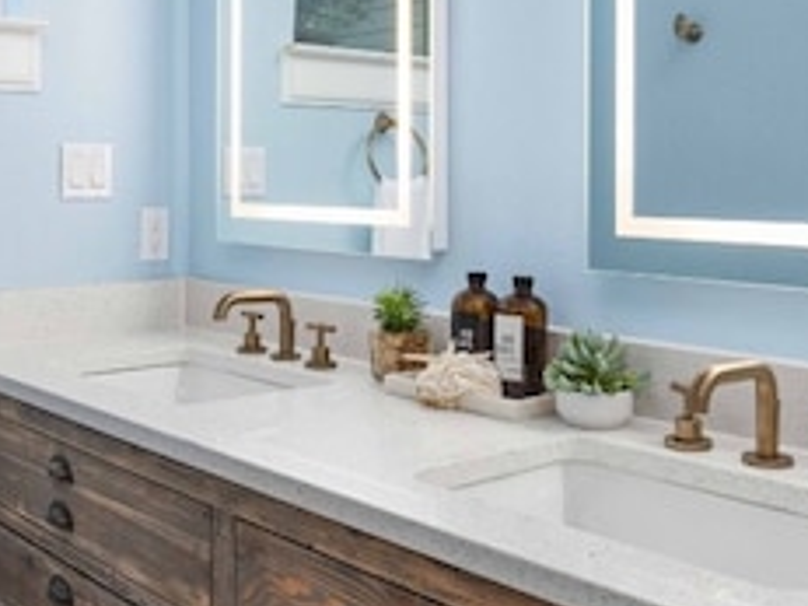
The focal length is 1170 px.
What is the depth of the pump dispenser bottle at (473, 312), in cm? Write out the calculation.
Endpoints: (476, 271), (469, 354)
Physical size: about 12.0 cm
Size in the image = sqrt((476 - 469)^2 + (354 - 271)^2) = 83 px
Depth = focal length * physical size / size in the image = 1170 * 12.0 / 83 = 169.2 cm
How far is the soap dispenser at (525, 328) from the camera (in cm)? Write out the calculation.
Endpoints: (522, 274), (522, 399)
Physical size: about 17.0 cm
Size in the image = 399 - 274 = 125 px
Depth = focal length * physical size / size in the image = 1170 * 17.0 / 125 = 159.1 cm
